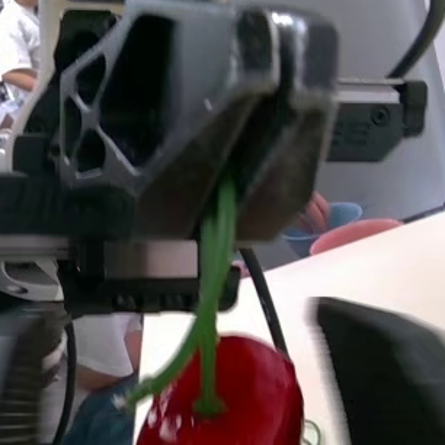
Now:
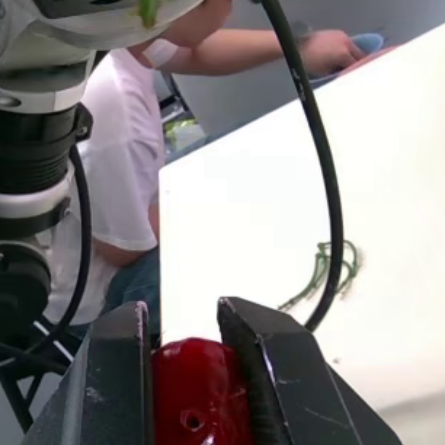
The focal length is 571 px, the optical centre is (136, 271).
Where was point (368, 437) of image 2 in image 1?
on the gripper
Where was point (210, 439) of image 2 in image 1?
moved
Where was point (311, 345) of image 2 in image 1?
on the gripper
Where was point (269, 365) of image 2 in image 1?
on the gripper
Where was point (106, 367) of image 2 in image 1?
on the gripper
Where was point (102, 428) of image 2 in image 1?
on the gripper
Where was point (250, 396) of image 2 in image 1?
on the gripper
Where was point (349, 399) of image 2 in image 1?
on the gripper
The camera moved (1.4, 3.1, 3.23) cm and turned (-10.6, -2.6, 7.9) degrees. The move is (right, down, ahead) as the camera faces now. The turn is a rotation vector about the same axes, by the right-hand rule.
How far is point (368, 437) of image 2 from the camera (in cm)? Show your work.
Match in image 1: it moves with the camera, so can't triangulate
Depth ≈ 6.4 cm
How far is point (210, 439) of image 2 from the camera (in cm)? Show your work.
Match in image 1: it moved, so can't triangulate
Depth ≈ 7.0 cm
